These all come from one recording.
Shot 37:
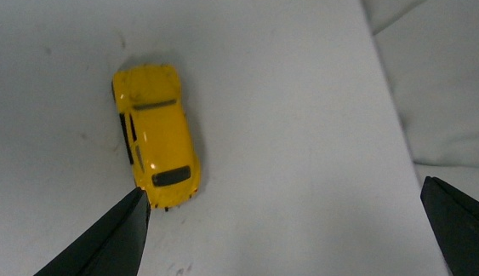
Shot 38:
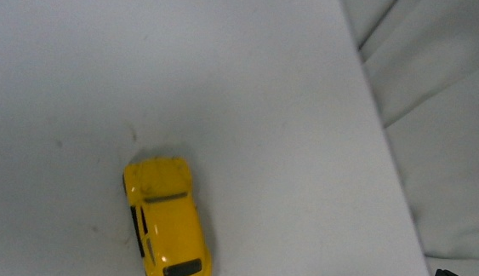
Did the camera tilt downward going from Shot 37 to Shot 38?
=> No.
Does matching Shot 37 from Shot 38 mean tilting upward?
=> No.
